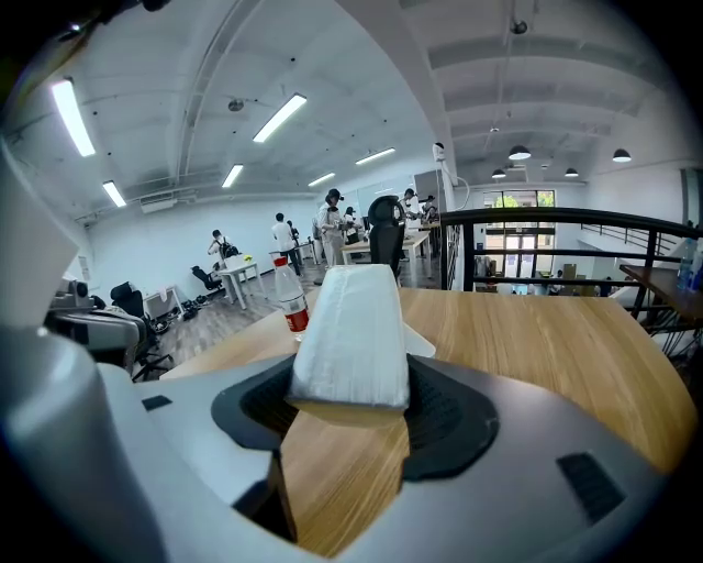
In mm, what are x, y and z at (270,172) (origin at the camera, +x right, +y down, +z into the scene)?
(-2627, -3354, 4546)

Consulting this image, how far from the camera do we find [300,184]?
5660 mm

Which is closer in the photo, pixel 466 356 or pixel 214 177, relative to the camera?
pixel 466 356

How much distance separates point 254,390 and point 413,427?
7.7 cm

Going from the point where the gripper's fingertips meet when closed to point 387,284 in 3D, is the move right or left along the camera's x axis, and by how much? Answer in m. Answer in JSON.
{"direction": "right", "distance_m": 0.029}

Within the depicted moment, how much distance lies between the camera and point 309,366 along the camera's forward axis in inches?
2.73

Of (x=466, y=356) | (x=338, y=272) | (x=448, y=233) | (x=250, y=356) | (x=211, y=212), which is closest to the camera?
(x=338, y=272)

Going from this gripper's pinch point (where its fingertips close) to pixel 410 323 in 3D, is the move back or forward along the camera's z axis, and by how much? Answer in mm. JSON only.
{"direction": "forward", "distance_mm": 300}

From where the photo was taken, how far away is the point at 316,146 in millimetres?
3864

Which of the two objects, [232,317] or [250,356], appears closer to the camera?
[250,356]

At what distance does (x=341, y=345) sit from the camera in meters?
0.076

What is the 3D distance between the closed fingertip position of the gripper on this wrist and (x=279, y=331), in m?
0.444

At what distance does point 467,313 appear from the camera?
15.25 inches

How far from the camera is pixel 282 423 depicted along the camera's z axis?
0.063 m

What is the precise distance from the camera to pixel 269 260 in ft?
16.648

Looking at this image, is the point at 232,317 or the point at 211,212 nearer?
the point at 232,317

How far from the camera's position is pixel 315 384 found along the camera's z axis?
6.3 centimetres

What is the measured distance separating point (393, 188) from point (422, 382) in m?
5.597

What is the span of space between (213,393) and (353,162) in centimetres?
609.6

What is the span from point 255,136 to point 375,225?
2.912 meters

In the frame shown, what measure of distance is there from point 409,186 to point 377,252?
187.98 inches

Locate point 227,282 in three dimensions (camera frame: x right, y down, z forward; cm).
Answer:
(-275.3, 13.2, 318.7)

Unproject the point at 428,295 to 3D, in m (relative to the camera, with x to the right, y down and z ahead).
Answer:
(0.258, 0.065, 0.530)

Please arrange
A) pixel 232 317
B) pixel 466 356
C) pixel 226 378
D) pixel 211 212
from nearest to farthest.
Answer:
pixel 226 378, pixel 466 356, pixel 232 317, pixel 211 212

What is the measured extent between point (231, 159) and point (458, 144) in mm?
6126

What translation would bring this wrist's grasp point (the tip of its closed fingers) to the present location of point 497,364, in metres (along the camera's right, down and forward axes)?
(0.272, 0.109, 0.119)

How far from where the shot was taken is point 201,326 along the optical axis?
2313 millimetres
